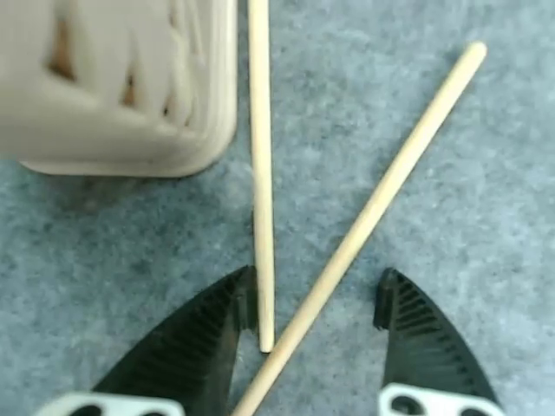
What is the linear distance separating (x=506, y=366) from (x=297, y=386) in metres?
0.075

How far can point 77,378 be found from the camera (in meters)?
0.155

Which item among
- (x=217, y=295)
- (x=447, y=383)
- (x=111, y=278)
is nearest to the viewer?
(x=447, y=383)

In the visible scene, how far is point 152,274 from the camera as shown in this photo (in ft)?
0.485

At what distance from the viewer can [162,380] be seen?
0.275 ft

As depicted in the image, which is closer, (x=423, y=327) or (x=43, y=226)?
(x=423, y=327)

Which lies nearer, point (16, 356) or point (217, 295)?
point (217, 295)

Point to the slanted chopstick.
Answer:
(381, 191)

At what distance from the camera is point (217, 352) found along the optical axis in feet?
0.305

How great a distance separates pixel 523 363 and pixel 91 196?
167 millimetres

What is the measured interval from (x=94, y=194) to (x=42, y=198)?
0.80 inches

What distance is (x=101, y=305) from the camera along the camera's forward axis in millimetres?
151

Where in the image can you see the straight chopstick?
[259, 172]

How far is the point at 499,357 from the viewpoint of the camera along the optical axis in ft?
0.457

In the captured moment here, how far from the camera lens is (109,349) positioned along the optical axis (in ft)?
0.502

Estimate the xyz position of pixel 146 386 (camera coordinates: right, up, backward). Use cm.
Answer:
(-2.9, -3.7, -8.2)

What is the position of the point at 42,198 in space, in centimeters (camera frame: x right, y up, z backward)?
(-9.1, 0.4, -14.6)

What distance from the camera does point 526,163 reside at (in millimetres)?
132

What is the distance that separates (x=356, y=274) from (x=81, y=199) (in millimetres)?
105
